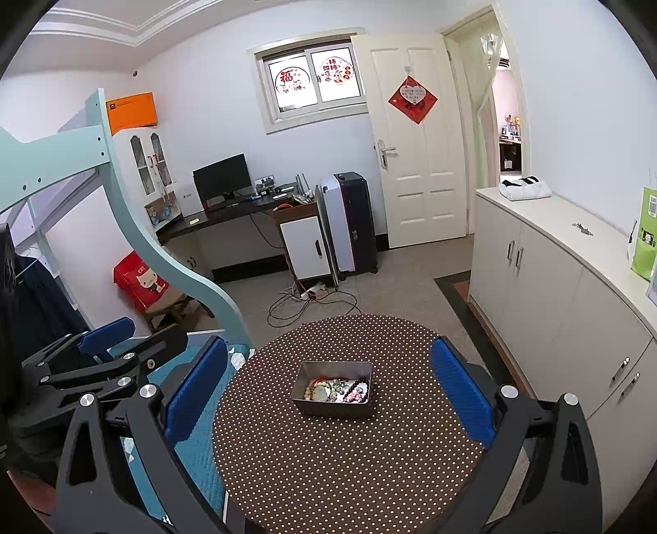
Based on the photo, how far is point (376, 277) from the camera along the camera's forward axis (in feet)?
6.746

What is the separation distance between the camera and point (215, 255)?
8.028 feet

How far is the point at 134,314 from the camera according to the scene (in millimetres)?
1456

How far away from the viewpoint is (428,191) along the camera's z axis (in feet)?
6.955

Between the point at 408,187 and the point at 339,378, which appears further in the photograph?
the point at 408,187

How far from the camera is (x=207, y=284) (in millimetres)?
886

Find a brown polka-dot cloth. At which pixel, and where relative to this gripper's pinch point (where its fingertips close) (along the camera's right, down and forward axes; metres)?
(349, 464), offset (0.032, 0.291, 0.195)

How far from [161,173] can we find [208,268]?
112.2cm

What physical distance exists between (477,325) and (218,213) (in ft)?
6.614

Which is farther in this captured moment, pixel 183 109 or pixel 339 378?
pixel 183 109

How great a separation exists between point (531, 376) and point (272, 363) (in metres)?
1.137

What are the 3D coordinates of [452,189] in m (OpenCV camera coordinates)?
(1.156, -0.721, 2.110)

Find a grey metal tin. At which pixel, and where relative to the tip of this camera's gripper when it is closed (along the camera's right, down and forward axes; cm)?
(333, 408), offset (0.6, 21.0, 26.3)

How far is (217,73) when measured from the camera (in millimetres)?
1544

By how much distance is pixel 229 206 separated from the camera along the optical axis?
190.6 centimetres

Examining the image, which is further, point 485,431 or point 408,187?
point 408,187

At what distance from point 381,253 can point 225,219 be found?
1437 millimetres

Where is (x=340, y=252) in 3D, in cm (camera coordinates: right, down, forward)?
(8.8, -10.9, 199.6)

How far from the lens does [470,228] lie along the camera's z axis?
2.328 meters
